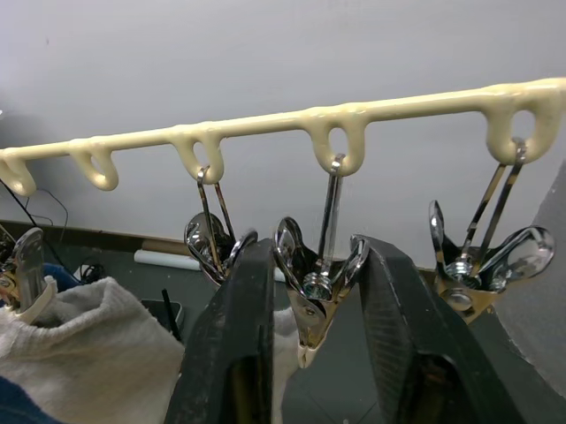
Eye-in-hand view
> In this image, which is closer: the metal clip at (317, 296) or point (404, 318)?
point (404, 318)
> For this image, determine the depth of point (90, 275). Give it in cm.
Point (90, 275) sits about 114.0 centimeters away.
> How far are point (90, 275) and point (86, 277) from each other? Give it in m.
Somewhere around 0.018 meters.
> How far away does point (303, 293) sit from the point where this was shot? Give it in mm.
The depth is 100 millimeters.
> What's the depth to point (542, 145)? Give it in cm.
Somewhere near 10.1 centimeters.
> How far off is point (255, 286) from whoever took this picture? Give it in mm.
Depth: 74 millimeters.
